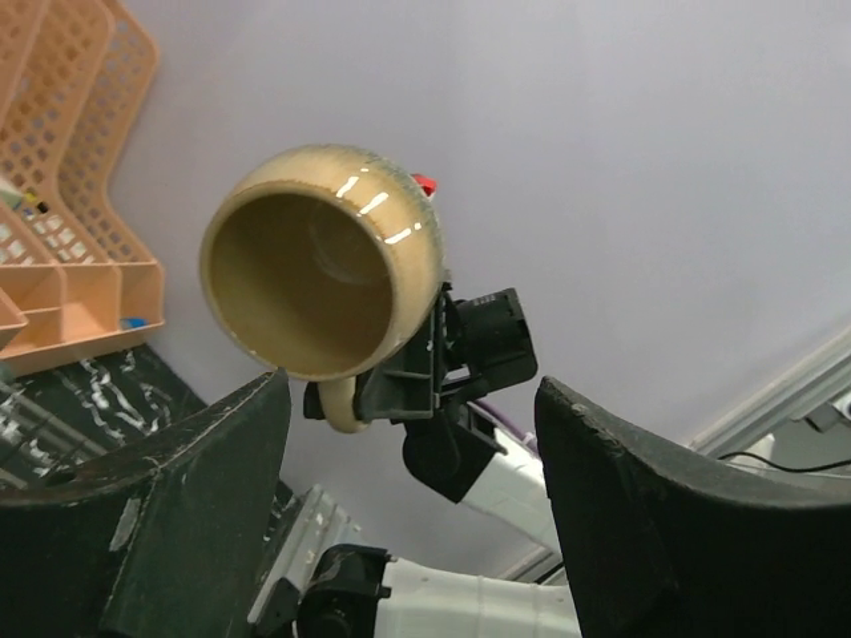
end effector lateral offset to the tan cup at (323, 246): left by 45 millimetres
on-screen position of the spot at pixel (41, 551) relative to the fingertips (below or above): below
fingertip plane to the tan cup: 116 millimetres
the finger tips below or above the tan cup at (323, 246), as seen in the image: below
